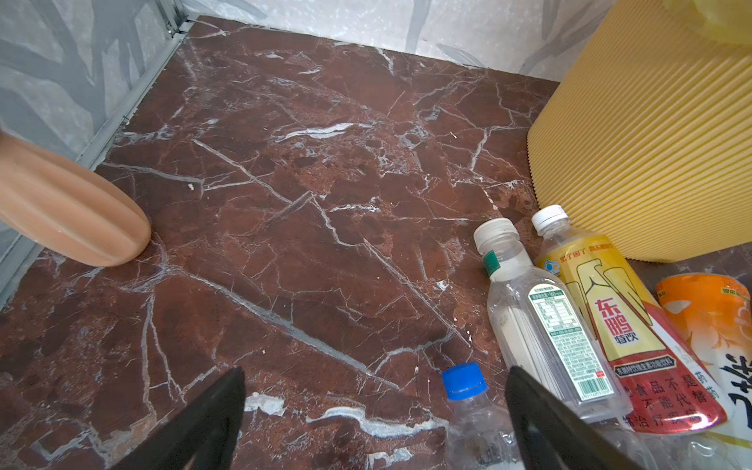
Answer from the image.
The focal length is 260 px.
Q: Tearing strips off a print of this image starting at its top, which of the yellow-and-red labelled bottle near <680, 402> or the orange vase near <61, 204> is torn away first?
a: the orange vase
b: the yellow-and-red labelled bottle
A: a
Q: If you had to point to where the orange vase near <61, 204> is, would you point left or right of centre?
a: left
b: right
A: a
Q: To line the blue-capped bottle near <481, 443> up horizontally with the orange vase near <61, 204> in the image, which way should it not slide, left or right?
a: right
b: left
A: a
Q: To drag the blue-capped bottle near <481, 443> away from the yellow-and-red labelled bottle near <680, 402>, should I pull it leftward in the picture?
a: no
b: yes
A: b
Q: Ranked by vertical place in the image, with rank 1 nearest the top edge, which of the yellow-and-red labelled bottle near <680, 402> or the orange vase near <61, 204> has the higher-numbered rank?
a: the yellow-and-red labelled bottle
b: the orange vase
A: a
